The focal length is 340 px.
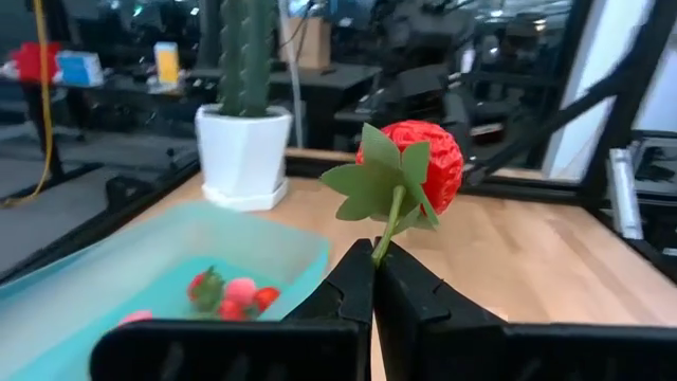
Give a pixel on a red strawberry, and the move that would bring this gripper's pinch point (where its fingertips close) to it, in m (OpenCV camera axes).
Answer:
(420, 164), offset (0.013, -0.028, -0.008)

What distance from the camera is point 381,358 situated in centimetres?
29.8

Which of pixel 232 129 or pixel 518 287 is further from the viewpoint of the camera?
pixel 232 129

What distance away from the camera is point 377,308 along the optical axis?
9.1 cm

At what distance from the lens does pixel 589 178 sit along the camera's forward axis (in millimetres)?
614

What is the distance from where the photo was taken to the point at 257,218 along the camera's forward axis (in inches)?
14.70

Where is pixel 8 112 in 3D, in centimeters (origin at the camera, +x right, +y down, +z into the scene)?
(-311.5, -76.0, 318.0)

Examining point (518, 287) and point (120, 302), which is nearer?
point (120, 302)

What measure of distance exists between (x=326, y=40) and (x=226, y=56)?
83.2 centimetres

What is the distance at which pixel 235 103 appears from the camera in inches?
19.36

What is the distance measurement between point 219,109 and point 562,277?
0.52m

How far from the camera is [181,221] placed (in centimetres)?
40.0

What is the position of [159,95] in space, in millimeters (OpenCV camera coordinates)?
(-1006, -542, 1877)

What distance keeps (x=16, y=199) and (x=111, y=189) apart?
2.45 m

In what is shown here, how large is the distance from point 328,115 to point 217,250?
25.47 inches

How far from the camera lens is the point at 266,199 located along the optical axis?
1.737 ft

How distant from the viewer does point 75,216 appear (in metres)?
2.07

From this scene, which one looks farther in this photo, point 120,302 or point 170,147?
point 170,147
